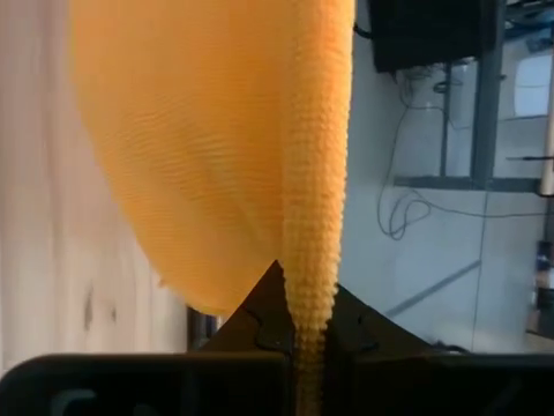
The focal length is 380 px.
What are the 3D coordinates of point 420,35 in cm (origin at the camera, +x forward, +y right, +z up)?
(188.8, 71.2, 85.8)

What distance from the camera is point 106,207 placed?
261 mm

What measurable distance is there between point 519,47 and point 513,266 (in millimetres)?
2577

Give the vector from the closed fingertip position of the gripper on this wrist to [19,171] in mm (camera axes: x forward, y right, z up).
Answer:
(109, -162, 41)

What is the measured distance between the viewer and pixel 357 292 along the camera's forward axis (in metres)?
2.263

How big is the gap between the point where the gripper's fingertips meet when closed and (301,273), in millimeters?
35

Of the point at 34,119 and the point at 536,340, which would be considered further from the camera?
the point at 536,340

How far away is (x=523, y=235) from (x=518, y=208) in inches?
16.21

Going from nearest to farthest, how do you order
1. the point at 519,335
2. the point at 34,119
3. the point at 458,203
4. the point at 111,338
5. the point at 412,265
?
the point at 34,119, the point at 111,338, the point at 412,265, the point at 458,203, the point at 519,335

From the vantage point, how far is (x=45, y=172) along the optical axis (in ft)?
0.755

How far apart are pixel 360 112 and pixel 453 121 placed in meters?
0.847

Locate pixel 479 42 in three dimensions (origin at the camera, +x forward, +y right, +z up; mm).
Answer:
(1779, 943, 773)

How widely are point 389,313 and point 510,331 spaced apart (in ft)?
7.688

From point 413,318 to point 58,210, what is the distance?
3.005 metres

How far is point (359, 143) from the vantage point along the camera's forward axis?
6.963 feet

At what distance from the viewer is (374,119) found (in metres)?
2.207

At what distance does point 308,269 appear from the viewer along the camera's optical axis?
74 millimetres

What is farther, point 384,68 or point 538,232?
point 538,232

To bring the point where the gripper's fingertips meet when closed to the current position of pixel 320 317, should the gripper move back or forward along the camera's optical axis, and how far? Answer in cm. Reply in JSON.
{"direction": "back", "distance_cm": 3.6}

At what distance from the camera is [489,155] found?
2167 millimetres

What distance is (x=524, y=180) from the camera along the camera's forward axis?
2.124m

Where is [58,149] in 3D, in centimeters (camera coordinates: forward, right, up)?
(23.4, -14.1, 3.7)

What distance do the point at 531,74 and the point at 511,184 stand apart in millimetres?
707

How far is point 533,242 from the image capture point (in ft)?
14.004

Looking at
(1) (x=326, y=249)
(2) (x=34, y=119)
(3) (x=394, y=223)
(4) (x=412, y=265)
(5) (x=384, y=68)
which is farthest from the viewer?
(4) (x=412, y=265)

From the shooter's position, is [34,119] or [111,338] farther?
[111,338]

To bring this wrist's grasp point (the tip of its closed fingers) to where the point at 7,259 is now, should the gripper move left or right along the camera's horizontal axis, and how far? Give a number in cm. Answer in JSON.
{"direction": "left", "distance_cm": 16.9}
